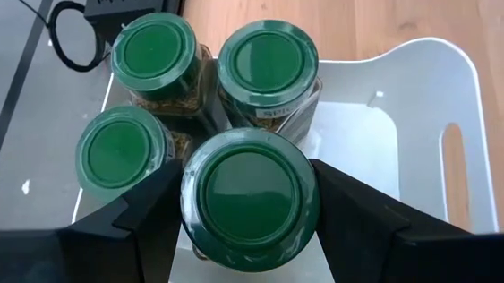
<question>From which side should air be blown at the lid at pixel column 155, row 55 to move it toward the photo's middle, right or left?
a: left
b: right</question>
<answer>a</answer>
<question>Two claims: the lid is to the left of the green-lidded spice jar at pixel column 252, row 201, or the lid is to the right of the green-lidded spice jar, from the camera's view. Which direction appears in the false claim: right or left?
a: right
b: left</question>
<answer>a</answer>
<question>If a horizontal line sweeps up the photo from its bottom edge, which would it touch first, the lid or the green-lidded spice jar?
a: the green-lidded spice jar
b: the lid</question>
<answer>a</answer>
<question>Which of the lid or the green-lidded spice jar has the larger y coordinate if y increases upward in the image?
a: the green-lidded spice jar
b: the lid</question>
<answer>b</answer>
